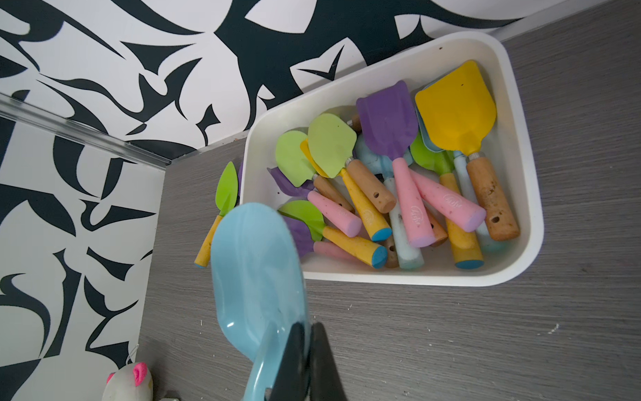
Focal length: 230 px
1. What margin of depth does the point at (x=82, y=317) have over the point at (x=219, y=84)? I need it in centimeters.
9.7 centimeters
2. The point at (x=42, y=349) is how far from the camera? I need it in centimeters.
47.1 centimeters
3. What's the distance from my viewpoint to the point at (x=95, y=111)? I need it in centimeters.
49.6 centimeters
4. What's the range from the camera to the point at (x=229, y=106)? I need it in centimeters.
48.8 centimeters
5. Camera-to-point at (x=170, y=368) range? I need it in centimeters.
49.0 centimeters
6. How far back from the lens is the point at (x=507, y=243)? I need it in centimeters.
22.8 centimeters
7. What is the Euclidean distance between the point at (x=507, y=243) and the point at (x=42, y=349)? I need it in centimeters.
85.3 centimeters
